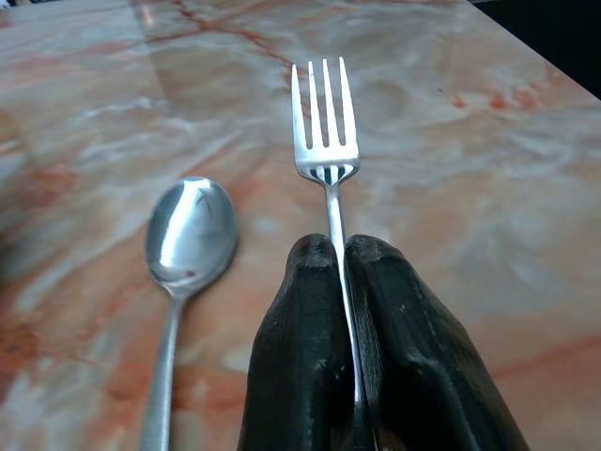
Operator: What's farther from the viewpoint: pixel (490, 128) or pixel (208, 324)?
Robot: Pixel (490, 128)
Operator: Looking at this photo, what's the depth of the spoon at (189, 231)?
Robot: 153 millimetres
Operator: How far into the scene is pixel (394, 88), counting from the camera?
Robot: 268 millimetres
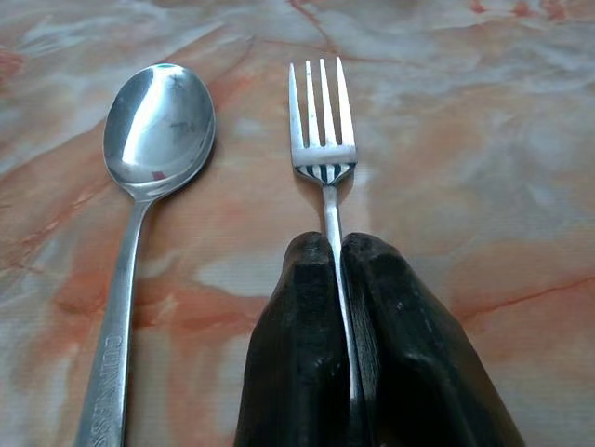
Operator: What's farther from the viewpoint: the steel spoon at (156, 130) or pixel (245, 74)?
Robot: Pixel (245, 74)
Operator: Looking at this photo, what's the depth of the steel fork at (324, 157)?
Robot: 134 millimetres
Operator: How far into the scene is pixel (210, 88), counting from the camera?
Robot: 168 millimetres
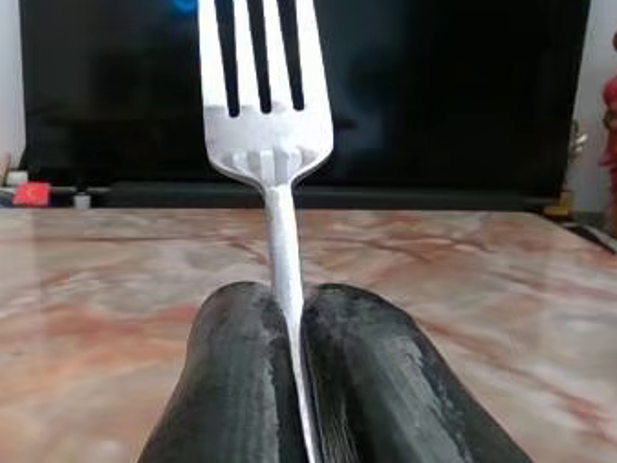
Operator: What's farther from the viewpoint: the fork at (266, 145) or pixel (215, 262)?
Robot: Pixel (215, 262)
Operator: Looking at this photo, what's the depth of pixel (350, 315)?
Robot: 84 millimetres
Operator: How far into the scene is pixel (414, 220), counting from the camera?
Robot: 881 millimetres
